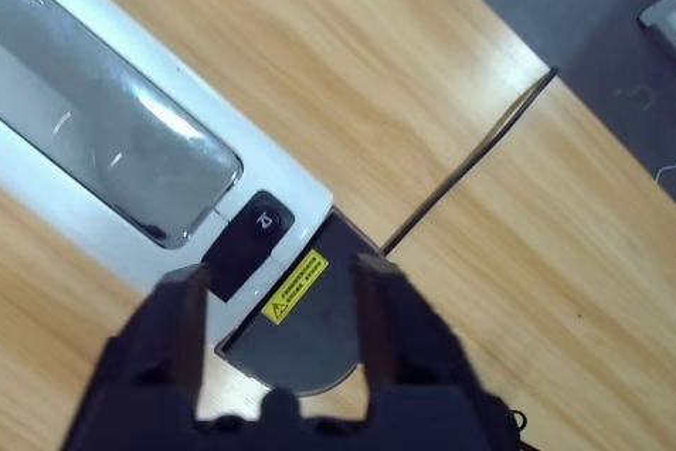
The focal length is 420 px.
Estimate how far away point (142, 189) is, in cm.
16.9
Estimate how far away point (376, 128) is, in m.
0.41
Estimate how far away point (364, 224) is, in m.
0.41
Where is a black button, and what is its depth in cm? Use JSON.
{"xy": [261, 223], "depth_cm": 17.4}
